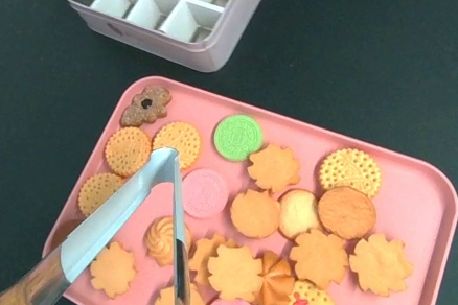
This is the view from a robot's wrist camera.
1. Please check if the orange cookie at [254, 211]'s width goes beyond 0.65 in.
Yes
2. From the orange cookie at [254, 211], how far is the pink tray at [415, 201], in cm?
Around 12.6 cm
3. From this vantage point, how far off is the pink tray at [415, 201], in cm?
Around 35.7 cm
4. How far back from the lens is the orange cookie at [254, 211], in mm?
Around 376 mm
